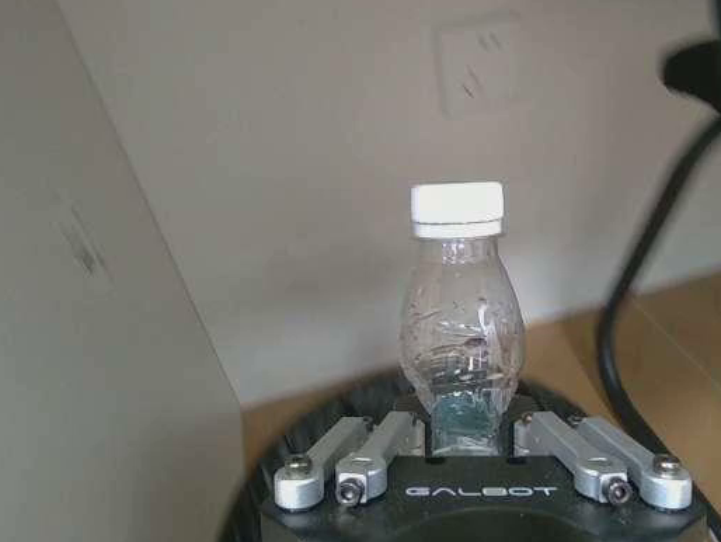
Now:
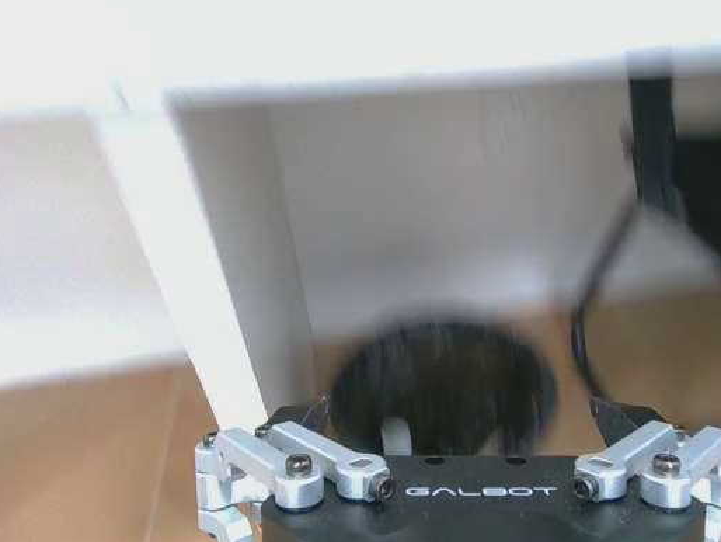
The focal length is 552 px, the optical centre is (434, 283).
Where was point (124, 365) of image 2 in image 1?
out of view
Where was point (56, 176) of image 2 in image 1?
out of view
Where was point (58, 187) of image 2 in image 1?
out of view
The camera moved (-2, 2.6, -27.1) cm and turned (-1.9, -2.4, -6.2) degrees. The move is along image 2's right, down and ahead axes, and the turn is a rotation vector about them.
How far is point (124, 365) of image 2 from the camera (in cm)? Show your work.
In image 1: out of view, so can't triangulate
Estimated depth ~ 97.4 cm
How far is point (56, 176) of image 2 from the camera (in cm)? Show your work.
In image 1: out of view, so can't triangulate
Estimated depth ~ 75.9 cm
